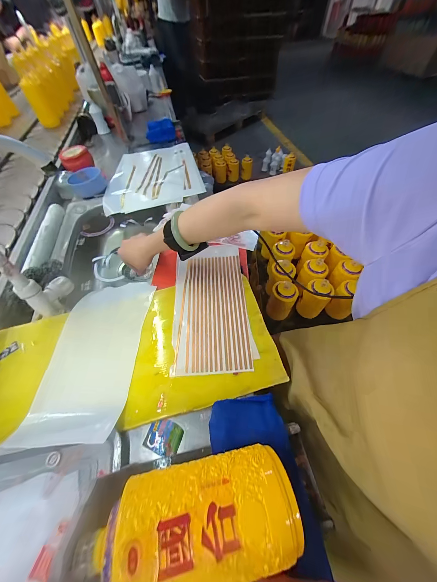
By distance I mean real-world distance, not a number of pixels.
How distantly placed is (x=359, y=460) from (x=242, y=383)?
0.17m

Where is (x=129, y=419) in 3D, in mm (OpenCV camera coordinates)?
(-139, 201, 321)

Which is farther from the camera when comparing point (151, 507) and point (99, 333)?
point (99, 333)

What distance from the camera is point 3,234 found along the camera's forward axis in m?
0.56

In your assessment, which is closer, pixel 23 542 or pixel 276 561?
pixel 276 561

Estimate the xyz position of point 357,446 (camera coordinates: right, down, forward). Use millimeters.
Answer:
(143, 160, 210)

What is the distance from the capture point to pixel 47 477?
0.29 meters

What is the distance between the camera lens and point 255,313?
40.4cm

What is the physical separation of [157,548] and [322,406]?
221 mm

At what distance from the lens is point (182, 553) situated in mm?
154

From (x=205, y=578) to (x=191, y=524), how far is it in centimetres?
3.4

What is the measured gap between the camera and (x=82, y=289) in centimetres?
52.0

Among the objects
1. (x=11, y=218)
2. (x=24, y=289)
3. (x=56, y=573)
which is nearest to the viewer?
(x=56, y=573)

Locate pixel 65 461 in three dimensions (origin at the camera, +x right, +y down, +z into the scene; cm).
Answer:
(-22.1, 24.8, 29.7)

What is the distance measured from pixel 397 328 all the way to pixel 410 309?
0.02 meters

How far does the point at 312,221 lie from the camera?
23.7cm

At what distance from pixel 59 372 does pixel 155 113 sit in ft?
4.57

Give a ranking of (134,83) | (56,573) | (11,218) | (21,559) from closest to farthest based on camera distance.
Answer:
(56,573) < (21,559) < (11,218) < (134,83)

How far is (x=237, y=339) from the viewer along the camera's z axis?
15.00 inches

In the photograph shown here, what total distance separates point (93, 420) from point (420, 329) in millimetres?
413

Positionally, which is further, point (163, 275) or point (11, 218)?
point (11, 218)

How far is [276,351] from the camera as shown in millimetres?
359

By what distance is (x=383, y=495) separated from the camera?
0.17 m
